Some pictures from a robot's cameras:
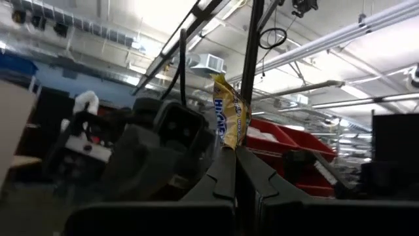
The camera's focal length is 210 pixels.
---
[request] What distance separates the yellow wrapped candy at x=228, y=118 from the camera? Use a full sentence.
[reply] Measured from the camera, the yellow wrapped candy at x=228, y=118 is 0.4 feet away.
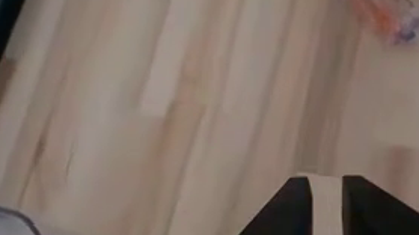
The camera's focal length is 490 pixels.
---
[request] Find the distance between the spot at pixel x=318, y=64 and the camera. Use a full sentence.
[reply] Looking through the camera, the spot at pixel x=318, y=64 is about 1.0 feet away.
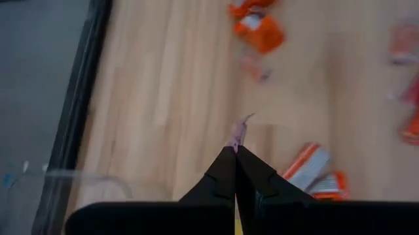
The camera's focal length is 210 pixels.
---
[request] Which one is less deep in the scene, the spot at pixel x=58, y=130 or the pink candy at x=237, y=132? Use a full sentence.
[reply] In this photo, of the spot at pixel x=58, y=130 and the pink candy at x=237, y=132, the one closer to the camera is the pink candy at x=237, y=132.
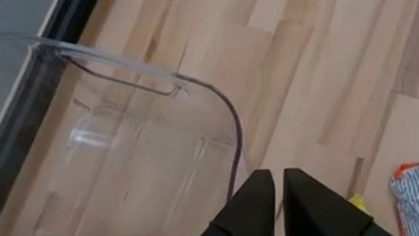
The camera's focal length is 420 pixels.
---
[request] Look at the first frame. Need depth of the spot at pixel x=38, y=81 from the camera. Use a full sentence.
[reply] Along the camera's viewing axis, the spot at pixel x=38, y=81 is 12.9 feet out.
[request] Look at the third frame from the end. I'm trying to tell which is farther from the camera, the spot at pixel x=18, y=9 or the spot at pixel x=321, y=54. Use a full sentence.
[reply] Between the spot at pixel x=18, y=9 and the spot at pixel x=321, y=54, the one lying at greater depth is the spot at pixel x=18, y=9.
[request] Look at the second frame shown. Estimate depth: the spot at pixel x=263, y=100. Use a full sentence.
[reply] The distance between the lens and the spot at pixel x=263, y=100 is 1.0 feet.
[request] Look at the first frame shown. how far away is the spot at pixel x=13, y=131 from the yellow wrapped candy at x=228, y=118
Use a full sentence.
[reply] The vector from the yellow wrapped candy at x=228, y=118 to the spot at pixel x=13, y=131 has a length of 1.4 feet.
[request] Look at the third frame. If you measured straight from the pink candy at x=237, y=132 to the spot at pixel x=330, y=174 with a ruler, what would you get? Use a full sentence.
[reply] The pink candy at x=237, y=132 and the spot at pixel x=330, y=174 sit about 0.4 feet from each other.
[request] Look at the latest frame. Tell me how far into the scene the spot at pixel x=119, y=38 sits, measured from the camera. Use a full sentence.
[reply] The camera sees the spot at pixel x=119, y=38 at a depth of 1.1 feet.
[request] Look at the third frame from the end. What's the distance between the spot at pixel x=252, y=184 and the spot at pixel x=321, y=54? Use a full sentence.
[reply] Between the spot at pixel x=252, y=184 and the spot at pixel x=321, y=54, the distance is 0.3 feet.
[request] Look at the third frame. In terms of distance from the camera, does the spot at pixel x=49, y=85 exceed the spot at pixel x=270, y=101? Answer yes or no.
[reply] yes
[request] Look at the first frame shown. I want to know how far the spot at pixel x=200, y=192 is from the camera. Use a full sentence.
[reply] The camera's distance to the spot at pixel x=200, y=192 comes out to 0.2 feet.
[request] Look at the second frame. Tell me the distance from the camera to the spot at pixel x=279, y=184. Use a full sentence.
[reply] Measured from the camera, the spot at pixel x=279, y=184 is 1.0 feet away.
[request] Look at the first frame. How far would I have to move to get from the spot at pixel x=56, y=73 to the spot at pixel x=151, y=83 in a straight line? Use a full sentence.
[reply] A straight line from the spot at pixel x=56, y=73 to the spot at pixel x=151, y=83 would be 5.9 feet long.
